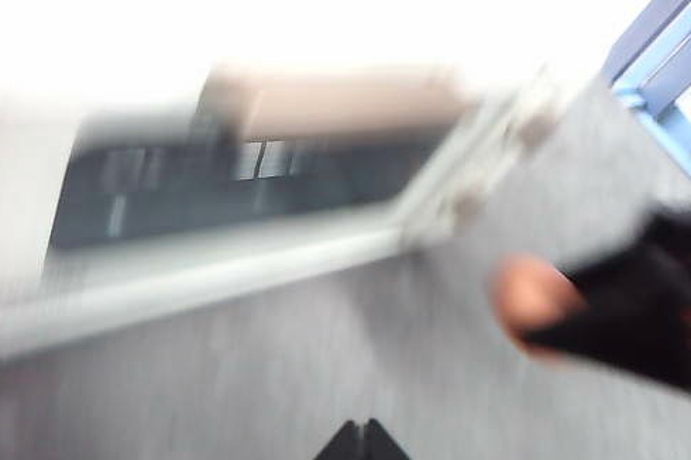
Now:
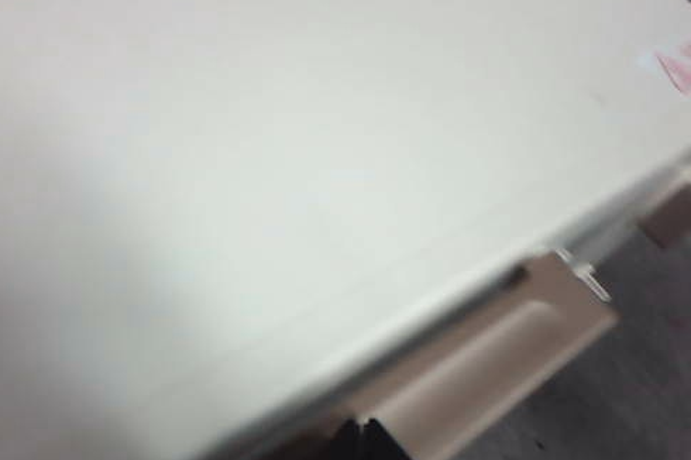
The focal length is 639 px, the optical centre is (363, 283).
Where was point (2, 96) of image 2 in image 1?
out of view
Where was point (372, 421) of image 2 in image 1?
on the gripper
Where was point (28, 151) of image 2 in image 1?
out of view
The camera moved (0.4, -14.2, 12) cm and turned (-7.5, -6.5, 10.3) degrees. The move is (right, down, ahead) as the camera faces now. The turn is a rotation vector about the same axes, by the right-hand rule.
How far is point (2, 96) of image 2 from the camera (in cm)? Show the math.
In image 1: out of view, so can't triangulate
Estimated depth ≈ 13.2 cm
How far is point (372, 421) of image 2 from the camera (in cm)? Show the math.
In image 1: it moves with the camera, so can't triangulate
Estimated depth ≈ 11.8 cm
